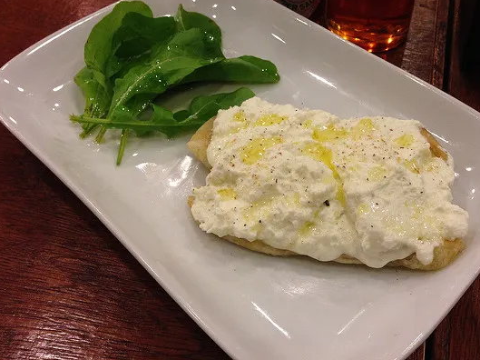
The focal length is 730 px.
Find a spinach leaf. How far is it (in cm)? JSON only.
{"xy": [169, 118], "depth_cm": 41.8}
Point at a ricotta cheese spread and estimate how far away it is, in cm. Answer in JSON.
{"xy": [328, 185], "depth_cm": 36.0}
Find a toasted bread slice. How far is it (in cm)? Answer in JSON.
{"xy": [261, 246], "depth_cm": 36.6}
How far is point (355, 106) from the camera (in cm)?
43.8
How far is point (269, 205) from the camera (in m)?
0.37
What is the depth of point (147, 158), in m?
0.42
